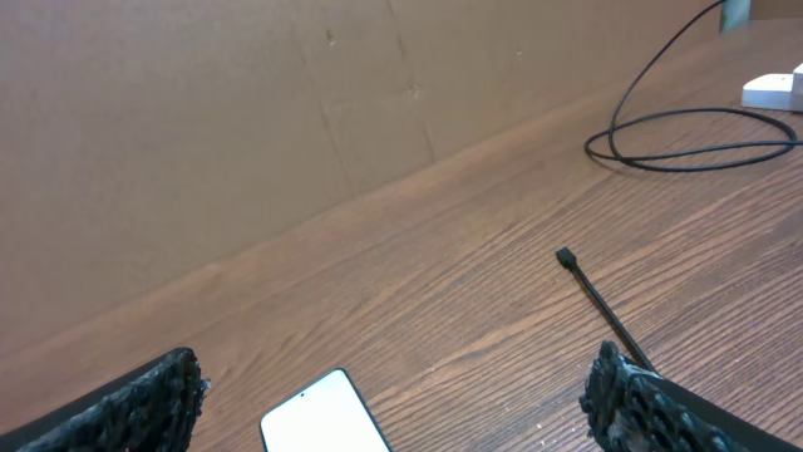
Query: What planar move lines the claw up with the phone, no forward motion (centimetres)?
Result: Left: 5.8cm and down: 18.2cm
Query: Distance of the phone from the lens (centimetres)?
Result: 29.2cm
